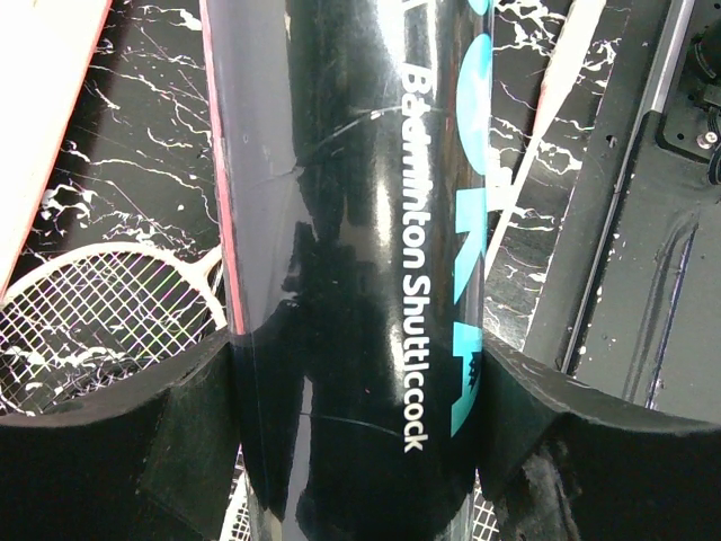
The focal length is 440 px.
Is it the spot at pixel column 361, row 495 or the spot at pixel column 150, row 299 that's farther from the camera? The spot at pixel column 150, row 299.
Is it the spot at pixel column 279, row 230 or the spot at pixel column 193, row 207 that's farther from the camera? The spot at pixel column 193, row 207.
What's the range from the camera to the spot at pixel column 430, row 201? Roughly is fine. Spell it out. Eight centimetres.
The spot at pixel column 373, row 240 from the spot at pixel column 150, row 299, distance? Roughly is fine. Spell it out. Twenty-nine centimetres.
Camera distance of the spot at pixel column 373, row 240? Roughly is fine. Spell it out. Eight centimetres.
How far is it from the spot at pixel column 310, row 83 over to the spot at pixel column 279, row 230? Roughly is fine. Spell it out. Three centimetres.
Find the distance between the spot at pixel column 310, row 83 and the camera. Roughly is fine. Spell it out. Eight centimetres.
